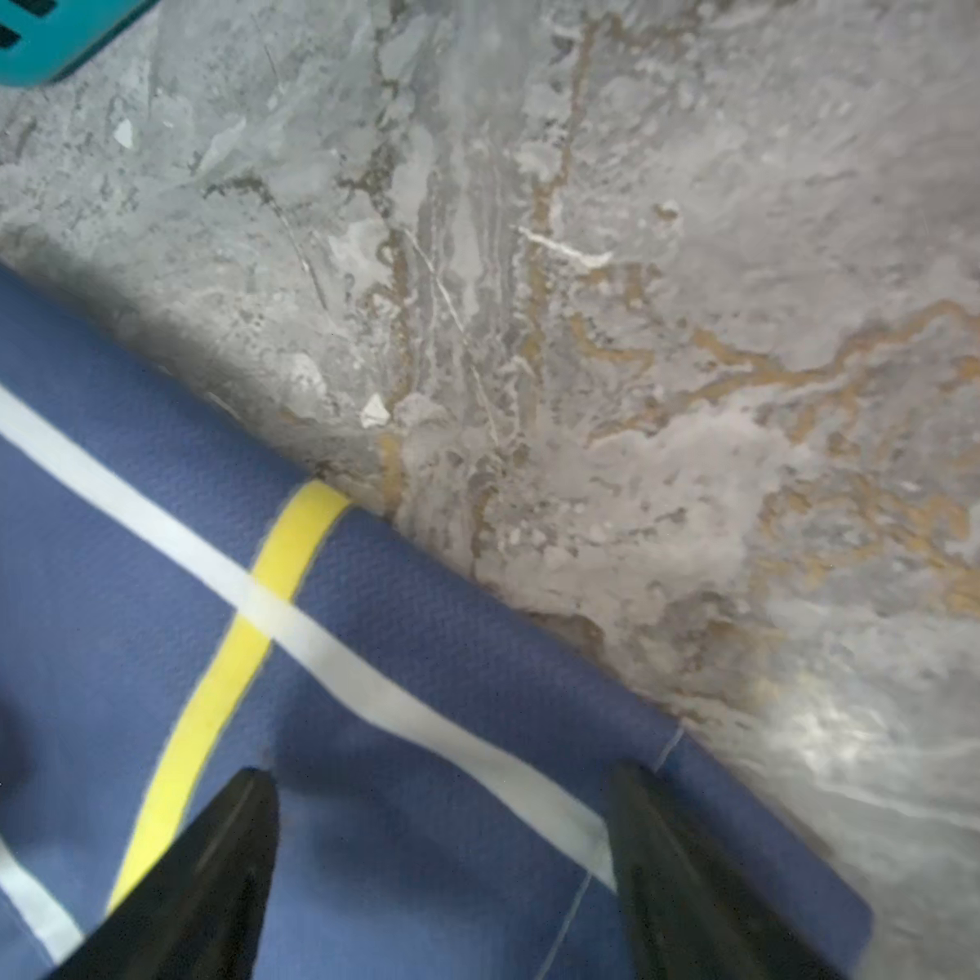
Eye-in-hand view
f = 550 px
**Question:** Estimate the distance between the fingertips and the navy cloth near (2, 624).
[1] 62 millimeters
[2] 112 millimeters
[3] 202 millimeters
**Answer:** 2

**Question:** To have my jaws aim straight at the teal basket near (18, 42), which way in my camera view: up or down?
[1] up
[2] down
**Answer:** 1

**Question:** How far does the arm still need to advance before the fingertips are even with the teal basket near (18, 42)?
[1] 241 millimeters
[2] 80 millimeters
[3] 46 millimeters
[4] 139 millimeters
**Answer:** 2

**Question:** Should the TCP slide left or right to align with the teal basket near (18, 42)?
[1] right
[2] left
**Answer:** 2

